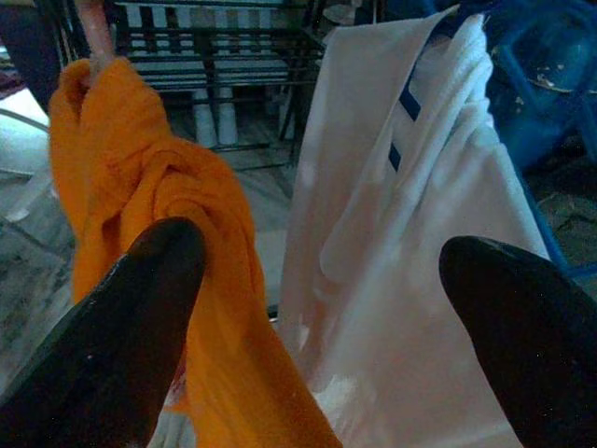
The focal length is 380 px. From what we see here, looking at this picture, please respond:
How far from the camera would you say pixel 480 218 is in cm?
21.0

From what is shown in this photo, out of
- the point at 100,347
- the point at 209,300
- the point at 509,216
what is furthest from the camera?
the point at 509,216

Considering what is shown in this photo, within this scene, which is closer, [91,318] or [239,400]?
[91,318]

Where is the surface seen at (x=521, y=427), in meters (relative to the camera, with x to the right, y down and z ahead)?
(0.041, 0.038, 0.071)

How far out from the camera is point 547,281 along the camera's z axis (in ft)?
0.234

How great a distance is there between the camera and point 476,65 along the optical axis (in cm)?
20.5

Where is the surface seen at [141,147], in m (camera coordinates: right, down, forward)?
(-0.052, -0.025, 0.121)

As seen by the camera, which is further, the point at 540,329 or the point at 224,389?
the point at 224,389

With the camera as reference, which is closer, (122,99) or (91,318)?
(91,318)

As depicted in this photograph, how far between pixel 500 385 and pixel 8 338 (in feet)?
3.350

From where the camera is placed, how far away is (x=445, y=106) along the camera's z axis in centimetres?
21.3

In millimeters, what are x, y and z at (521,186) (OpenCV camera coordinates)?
(113, -20, 195)

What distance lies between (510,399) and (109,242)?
0.404 ft

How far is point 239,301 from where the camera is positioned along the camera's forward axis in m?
0.105

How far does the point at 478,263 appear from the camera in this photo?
0.286 feet

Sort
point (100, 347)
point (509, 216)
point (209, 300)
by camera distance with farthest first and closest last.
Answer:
point (509, 216) > point (209, 300) > point (100, 347)

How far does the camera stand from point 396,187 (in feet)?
0.802

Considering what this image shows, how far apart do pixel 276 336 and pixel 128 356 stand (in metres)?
0.056

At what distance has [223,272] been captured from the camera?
0.104 metres

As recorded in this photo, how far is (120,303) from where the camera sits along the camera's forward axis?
6.4 centimetres

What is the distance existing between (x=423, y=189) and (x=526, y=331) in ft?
0.562

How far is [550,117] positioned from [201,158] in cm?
71.6
